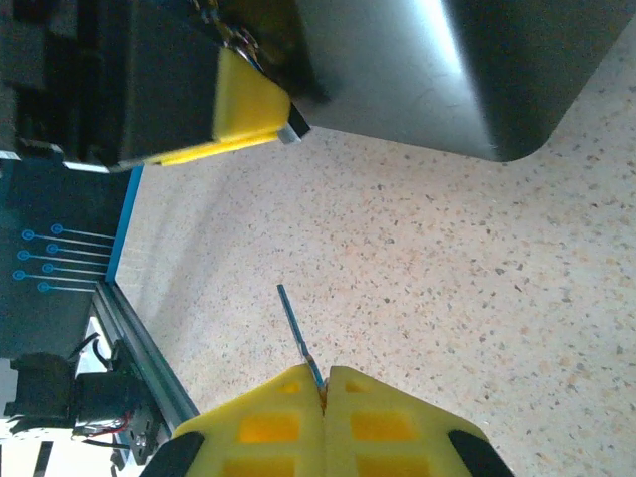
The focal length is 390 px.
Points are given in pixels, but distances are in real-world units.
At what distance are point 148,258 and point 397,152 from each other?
0.444m

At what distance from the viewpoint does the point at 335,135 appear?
0.304 m

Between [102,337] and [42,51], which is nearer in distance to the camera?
[42,51]

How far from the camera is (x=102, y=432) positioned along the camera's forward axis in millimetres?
477

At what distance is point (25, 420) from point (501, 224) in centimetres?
50.0

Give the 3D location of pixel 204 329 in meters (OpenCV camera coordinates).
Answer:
(-0.118, 0.095, 0.408)

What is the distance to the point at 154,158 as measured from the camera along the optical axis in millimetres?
148

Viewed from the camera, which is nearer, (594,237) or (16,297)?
(594,237)

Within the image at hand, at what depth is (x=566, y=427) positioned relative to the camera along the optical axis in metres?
0.161

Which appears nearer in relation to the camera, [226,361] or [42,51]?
[42,51]

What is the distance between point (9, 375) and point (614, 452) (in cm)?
52.2

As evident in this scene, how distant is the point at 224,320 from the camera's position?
381 mm

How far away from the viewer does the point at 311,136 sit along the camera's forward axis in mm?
326

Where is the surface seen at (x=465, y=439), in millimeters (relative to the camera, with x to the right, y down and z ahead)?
(23, 31, 60)

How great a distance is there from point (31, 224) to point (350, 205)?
0.648 metres

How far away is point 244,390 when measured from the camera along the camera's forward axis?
337 mm

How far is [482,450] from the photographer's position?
0.187ft
